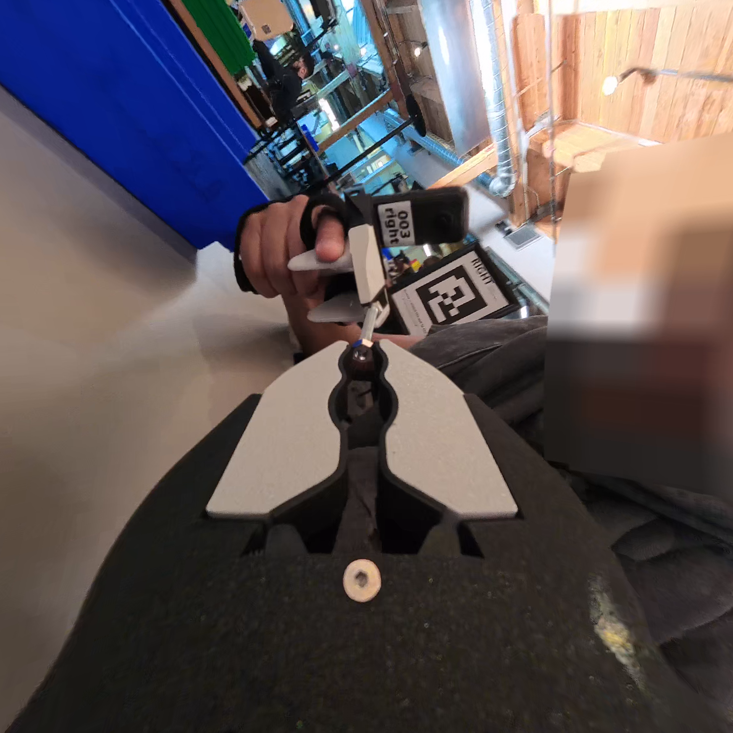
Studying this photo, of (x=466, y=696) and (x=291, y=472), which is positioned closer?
(x=466, y=696)

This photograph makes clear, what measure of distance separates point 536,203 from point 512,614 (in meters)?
5.472

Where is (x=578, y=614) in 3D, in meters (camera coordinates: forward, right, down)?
(0.048, 0.033, 0.039)

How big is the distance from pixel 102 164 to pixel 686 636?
2.116ft

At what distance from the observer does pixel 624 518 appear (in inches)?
11.41

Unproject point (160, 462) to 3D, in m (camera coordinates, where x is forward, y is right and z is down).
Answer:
(0.185, -0.124, 0.058)

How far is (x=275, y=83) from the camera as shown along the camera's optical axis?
2716mm

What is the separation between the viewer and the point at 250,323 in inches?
14.57

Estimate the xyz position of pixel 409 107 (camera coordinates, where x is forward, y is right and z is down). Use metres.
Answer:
(3.166, 0.446, -2.666)

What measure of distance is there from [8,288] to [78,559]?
141 mm

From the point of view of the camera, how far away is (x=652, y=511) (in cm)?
28.7

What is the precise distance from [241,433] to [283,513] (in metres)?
0.027

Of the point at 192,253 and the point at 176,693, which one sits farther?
the point at 192,253

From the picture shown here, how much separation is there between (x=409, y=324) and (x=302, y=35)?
579.7 centimetres

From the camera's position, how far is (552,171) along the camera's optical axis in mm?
3492

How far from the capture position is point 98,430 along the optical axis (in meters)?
0.165

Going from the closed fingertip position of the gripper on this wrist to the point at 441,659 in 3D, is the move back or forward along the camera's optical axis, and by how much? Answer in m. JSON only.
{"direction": "back", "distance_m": 0.102}

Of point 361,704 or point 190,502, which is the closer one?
point 361,704

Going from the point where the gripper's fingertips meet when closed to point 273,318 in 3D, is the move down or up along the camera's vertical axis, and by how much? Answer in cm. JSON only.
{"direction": "up", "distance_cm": 5.9}

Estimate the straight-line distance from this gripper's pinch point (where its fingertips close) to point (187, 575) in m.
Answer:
0.105

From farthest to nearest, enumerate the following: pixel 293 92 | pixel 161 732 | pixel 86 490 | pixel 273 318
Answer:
pixel 293 92, pixel 273 318, pixel 86 490, pixel 161 732

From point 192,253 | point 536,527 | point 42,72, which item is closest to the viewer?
point 536,527

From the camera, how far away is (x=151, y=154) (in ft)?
0.872

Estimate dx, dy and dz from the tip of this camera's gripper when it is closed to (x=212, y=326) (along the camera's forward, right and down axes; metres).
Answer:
(0.157, -0.150, -0.029)

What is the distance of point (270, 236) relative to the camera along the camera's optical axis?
0.232m

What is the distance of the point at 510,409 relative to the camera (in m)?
0.389
